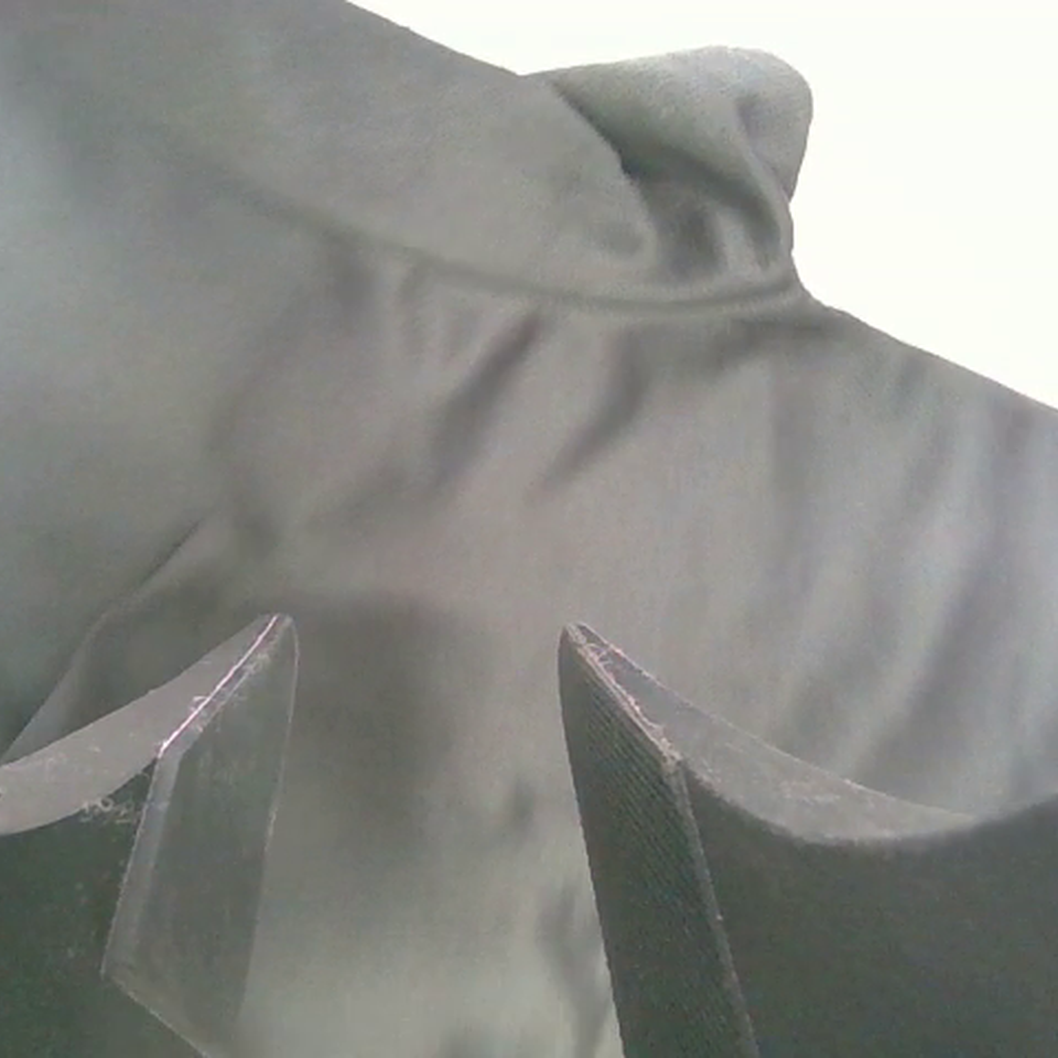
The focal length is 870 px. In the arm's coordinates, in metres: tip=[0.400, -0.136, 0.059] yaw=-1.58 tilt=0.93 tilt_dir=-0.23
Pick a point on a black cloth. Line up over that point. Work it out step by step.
Black cloth: at (203, 318)
Spot straight below the gripper: (367, 623)
Offset right in the image: about -0.036 m
Offset up in the image: about 0.064 m
Image right, in the arm's axes = (cos(yaw), sin(yaw)) = (cos(-1.58), sin(-1.58)) = (-0.009, -1.000)
Image up, in the arm's axes = (-sin(yaw), cos(yaw)) = (1.000, -0.009)
Move = offset right * image right + offset up * image up = -0.036 * (-0.009, -1.000) + 0.064 * (1.000, -0.009) = (0.064, 0.035) m
Goal = tip + move = (0.400, -0.136) + (0.064, 0.035) = (0.464, -0.101) m
Distance to move = sqrt(0.064^2 + 0.035^2) = 0.073 m
Lined up already (within 0.02 m)? 0.073 >= 0.02, so no
